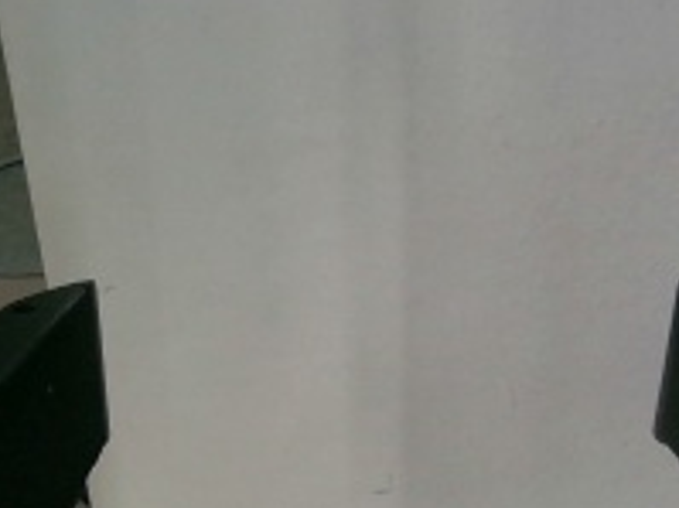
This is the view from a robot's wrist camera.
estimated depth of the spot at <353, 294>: 8.7 in
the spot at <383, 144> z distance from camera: 8.4 in
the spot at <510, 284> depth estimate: 8.6 in
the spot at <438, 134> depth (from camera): 8.3 in
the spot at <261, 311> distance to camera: 8.8 in
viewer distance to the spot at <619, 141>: 8.3 in
